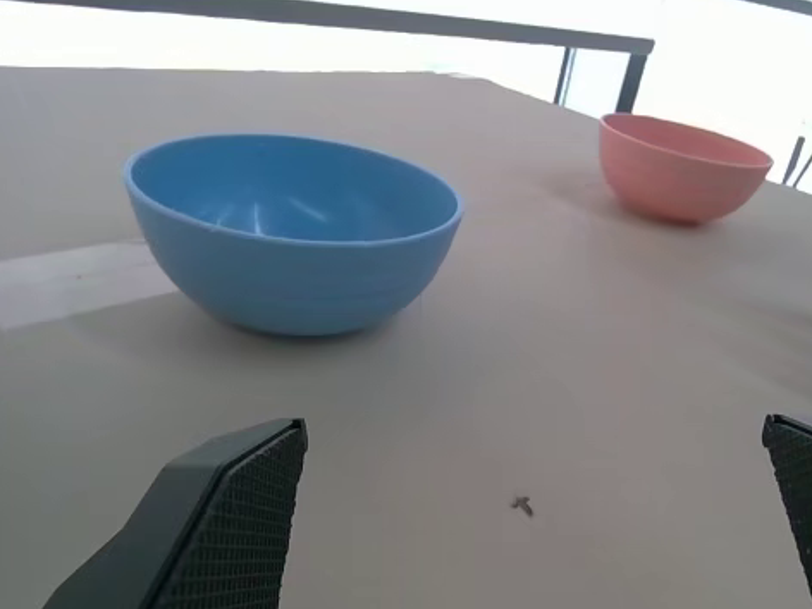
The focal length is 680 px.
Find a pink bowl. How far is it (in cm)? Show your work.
Location: (671, 171)
Endpoints: (600, 155), (755, 190)
Apparent size = sqrt((755 - 600)^2 + (190 - 155)^2) = 159 px
Real size: about 11.9 cm
Distance = focal length * real size / apparent size = 680 * 11.9 / 159 = 50.9 cm
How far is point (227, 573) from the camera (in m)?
0.07
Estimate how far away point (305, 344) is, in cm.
28.0
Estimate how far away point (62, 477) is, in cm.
19.9
